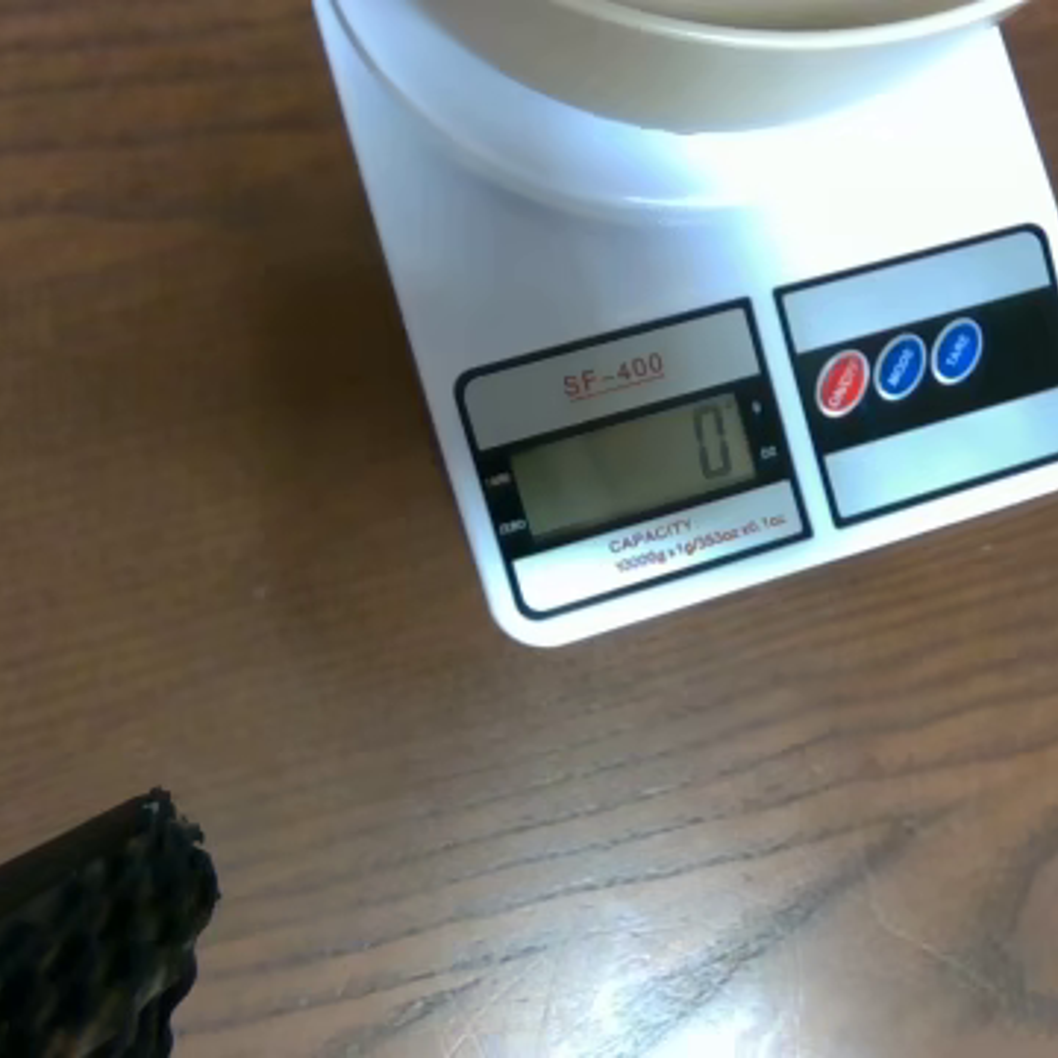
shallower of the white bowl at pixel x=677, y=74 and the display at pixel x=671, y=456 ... white bowl
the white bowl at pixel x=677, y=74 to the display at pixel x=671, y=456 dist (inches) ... 3.4
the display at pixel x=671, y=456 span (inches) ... 2.0
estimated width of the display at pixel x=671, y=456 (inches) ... 0.8
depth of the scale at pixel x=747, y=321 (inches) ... 8.3
